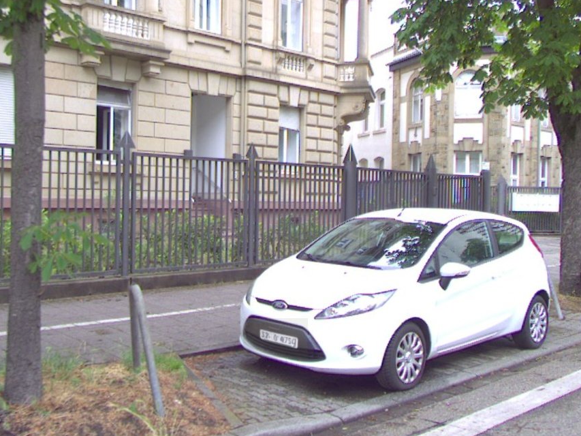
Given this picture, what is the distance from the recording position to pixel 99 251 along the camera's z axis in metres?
9.35

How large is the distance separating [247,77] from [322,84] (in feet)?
10.1

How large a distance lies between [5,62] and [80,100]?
1.97 m

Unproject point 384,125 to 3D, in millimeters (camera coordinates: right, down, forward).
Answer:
(4899, -4815, 36943)

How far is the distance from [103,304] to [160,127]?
938 centimetres

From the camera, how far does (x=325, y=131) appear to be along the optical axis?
2166cm

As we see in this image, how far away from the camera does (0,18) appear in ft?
13.4

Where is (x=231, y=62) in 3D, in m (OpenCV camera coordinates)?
(-1.67, -4.19, 18.78)

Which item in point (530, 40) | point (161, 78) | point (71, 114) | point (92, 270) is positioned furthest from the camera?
point (161, 78)

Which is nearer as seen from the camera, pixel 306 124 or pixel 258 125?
pixel 258 125

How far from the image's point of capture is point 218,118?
19.5 metres

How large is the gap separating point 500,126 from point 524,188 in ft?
11.9

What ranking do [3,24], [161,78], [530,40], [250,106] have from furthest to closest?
[250,106], [161,78], [530,40], [3,24]

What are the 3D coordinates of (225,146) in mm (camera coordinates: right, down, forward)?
(-1867, -1978, 19180)

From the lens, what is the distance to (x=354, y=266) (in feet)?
20.4

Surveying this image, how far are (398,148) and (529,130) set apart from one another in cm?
592

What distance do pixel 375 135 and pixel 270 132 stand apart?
18.2 meters

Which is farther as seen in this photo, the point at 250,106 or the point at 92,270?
the point at 250,106

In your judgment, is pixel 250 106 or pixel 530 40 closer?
pixel 530 40

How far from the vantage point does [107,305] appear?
830 centimetres

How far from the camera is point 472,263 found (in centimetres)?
654

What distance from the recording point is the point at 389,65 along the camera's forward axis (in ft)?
117

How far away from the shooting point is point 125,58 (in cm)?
1614
